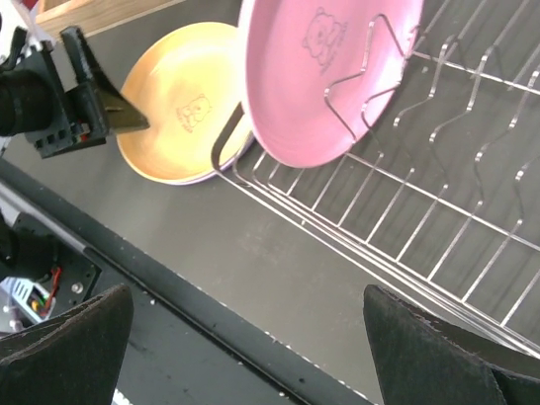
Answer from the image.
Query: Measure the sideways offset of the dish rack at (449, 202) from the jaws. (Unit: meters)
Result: Something like 0.17 meters to the right.
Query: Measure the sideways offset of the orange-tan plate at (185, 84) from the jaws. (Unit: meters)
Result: Something like 0.08 meters to the left.
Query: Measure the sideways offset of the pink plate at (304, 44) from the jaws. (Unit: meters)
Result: Something like 0.04 meters to the right.
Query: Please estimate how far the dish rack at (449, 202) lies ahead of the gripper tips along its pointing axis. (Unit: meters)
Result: The dish rack at (449, 202): 0.16 meters.
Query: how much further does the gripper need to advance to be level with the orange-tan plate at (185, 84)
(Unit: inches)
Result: 15 inches forward.
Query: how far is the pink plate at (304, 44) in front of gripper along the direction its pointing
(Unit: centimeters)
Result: Approx. 22 centimeters.
